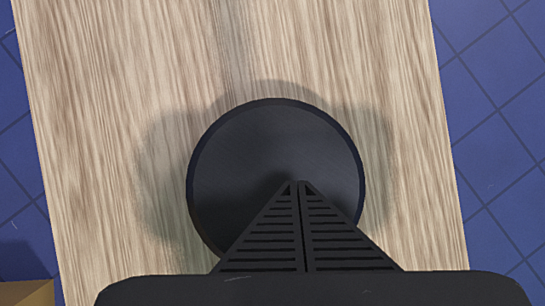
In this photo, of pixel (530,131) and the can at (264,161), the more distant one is pixel (530,131).
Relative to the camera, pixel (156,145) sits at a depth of 22.9 centimetres.
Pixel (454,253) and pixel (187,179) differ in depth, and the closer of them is pixel (187,179).
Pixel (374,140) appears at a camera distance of 23.5 centimetres.
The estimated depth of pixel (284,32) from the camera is 23.2 centimetres.
